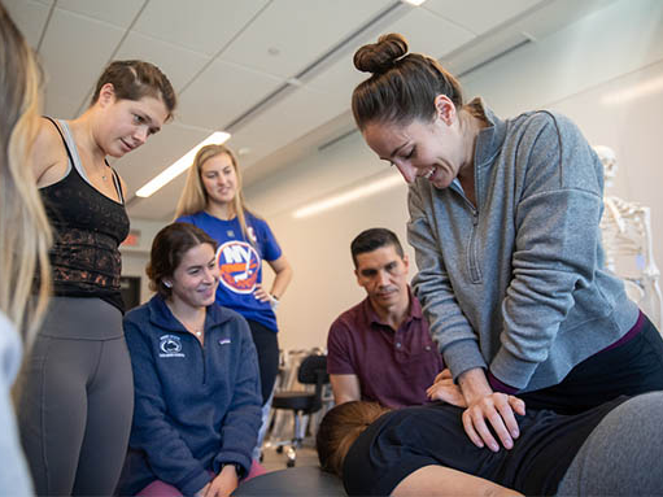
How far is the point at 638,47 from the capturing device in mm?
3305

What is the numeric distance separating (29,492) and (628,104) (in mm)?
3797

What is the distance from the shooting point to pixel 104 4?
3067 mm

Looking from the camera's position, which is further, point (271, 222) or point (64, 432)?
point (271, 222)

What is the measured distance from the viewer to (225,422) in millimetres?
1756

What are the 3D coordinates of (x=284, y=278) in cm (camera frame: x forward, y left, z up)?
(291, 26, -17)

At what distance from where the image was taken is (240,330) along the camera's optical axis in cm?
197

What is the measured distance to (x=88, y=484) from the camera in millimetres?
1240

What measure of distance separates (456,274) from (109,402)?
0.92 m

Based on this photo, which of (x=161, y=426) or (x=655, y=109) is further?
(x=655, y=109)

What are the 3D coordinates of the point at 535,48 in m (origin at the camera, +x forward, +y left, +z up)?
(3.89, -1.51, 1.48)

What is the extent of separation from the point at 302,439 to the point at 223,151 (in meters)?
3.24

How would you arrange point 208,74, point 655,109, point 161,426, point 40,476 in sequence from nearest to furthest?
point 40,476
point 161,426
point 655,109
point 208,74

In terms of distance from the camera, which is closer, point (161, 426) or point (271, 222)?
point (161, 426)

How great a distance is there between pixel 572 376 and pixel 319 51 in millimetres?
3122

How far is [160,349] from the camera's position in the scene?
174 cm

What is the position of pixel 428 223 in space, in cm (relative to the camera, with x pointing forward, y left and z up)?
(140, -26, 7)

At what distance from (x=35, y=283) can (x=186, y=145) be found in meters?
4.41

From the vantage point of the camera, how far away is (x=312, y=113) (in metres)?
4.77

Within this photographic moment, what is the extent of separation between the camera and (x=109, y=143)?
1.42 metres

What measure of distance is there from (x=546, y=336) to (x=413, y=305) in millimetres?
1269

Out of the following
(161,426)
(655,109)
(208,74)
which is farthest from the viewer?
(208,74)

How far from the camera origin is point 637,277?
9.90 ft
